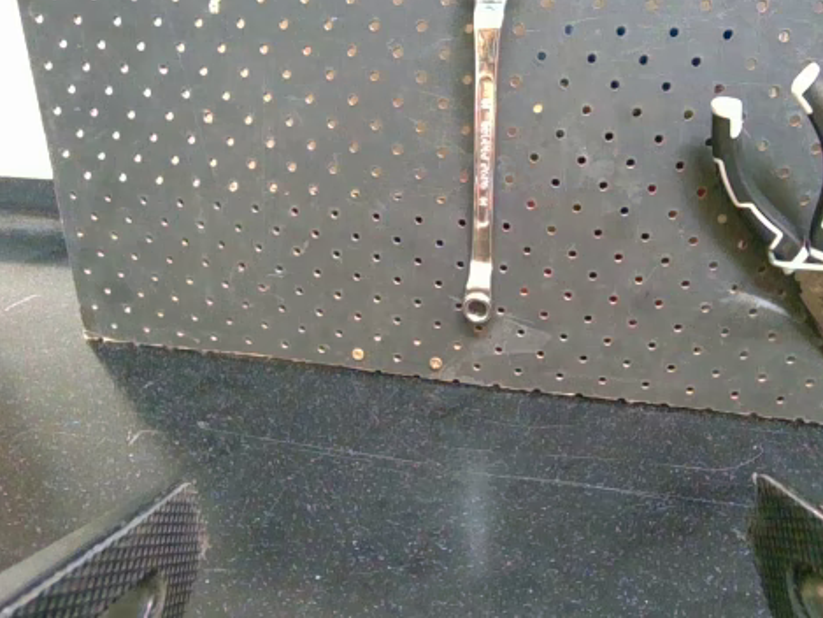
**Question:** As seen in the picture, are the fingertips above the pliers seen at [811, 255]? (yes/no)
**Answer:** No

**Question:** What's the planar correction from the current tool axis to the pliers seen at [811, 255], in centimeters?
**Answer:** Right by 16.8 centimeters, down by 3.4 centimeters

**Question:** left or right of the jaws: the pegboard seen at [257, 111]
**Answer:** Left

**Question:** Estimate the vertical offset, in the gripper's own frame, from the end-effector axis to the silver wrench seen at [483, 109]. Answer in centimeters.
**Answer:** Up by 3.1 centimeters

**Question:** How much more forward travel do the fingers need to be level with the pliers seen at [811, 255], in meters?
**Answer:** 0.214 meters

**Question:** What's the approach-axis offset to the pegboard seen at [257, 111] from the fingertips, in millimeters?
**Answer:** 271 millimeters

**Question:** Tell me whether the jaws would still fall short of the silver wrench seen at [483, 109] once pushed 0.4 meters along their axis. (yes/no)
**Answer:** No

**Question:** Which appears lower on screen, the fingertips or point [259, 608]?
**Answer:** Point [259, 608]

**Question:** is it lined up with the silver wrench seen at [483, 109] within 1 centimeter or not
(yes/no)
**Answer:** No

